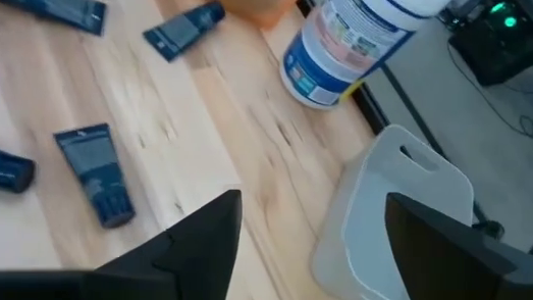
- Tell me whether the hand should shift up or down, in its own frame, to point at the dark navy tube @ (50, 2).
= up
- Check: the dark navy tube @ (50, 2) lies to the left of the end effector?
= Yes
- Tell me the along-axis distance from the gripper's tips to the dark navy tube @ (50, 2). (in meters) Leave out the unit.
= 0.27
